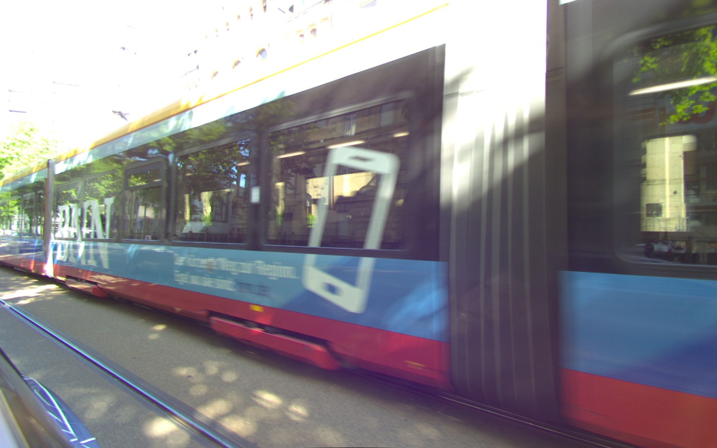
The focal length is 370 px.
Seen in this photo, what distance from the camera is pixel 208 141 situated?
4.68 metres

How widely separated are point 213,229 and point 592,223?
4.06 meters

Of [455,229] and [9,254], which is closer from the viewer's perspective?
[455,229]

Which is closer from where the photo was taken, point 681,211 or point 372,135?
point 681,211

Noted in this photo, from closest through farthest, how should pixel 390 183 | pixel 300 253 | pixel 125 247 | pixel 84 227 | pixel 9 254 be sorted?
1. pixel 390 183
2. pixel 300 253
3. pixel 125 247
4. pixel 84 227
5. pixel 9 254

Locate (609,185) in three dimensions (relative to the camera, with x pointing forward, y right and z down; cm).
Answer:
(215, 148, -21)

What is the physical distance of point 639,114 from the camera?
2.08m

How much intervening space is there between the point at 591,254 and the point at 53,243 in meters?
11.1

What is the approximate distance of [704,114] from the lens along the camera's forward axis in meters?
1.92

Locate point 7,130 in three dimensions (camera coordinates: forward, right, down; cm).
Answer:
(4822, -4467, -1157)

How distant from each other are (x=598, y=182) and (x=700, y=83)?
64 centimetres

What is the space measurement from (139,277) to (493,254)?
18.0 ft

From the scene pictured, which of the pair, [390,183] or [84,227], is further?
[84,227]

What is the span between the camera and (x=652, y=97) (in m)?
2.05

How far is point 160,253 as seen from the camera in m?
5.40

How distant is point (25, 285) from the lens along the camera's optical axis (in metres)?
9.96

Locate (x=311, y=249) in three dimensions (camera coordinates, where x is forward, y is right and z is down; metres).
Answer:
(3.43, -0.38, 0.24)

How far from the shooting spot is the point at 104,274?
6847 mm

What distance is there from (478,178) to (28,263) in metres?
13.0

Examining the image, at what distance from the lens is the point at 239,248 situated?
413 centimetres

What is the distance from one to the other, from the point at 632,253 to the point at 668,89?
0.84 meters

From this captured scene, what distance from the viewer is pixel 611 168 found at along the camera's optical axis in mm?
2163

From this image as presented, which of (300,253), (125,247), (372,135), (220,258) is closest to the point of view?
(300,253)
